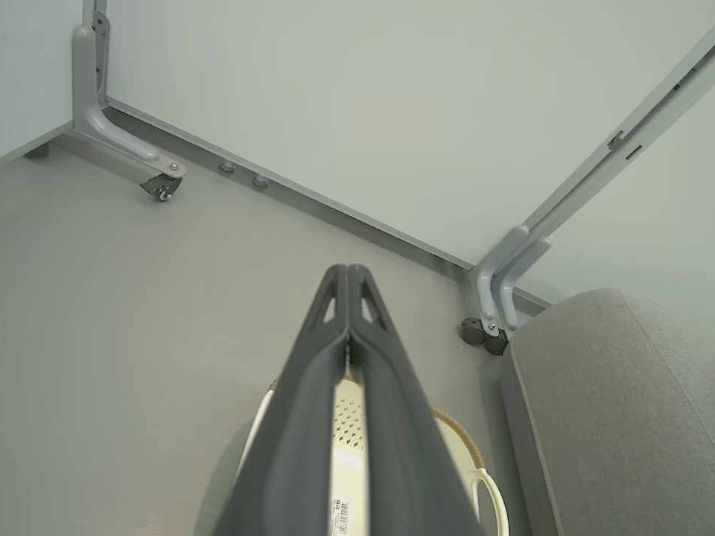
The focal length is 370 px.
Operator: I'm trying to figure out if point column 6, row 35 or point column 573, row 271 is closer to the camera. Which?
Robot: Point column 6, row 35 is closer to the camera.
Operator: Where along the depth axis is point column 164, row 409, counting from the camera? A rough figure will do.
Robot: 19 inches from the camera.
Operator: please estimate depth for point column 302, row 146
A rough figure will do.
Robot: About 30 inches.
